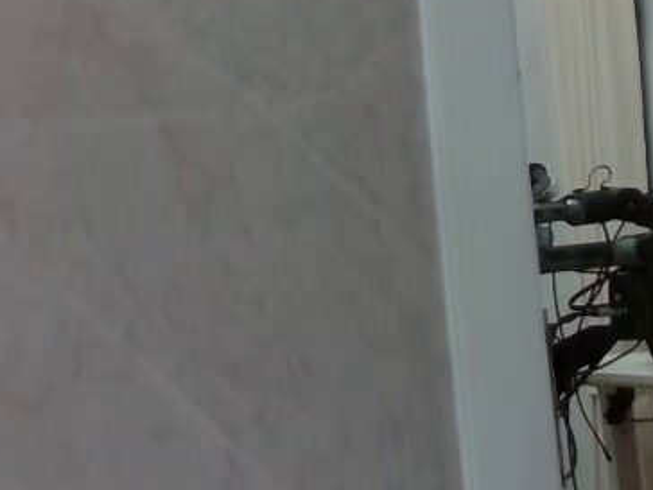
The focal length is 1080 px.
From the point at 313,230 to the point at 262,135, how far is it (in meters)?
0.067

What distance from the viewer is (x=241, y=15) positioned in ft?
2.189

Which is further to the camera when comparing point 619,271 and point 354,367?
point 619,271

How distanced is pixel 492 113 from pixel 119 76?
0.240 meters

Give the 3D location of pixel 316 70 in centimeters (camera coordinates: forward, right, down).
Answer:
(68.0, -0.6, -11.0)

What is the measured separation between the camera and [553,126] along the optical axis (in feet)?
12.668

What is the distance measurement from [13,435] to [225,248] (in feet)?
0.534

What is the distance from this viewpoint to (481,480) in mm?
679

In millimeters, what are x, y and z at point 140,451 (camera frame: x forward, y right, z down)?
(635, -108, 120)

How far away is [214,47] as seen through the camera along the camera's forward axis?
2.170 feet

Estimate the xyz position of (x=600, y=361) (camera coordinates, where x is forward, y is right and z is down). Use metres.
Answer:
(2.092, 0.513, 0.218)

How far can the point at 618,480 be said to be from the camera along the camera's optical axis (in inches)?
128.96

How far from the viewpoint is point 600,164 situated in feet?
11.759

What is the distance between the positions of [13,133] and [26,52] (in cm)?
4.8

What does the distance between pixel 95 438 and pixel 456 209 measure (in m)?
0.263

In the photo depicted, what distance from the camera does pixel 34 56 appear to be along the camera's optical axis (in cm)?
62.9

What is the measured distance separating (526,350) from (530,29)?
3.497 metres

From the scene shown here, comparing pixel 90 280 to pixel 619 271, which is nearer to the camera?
pixel 90 280

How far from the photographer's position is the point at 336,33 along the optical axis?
68.5 cm

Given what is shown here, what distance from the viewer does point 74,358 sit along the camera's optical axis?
2.059 feet

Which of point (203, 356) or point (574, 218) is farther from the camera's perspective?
point (574, 218)
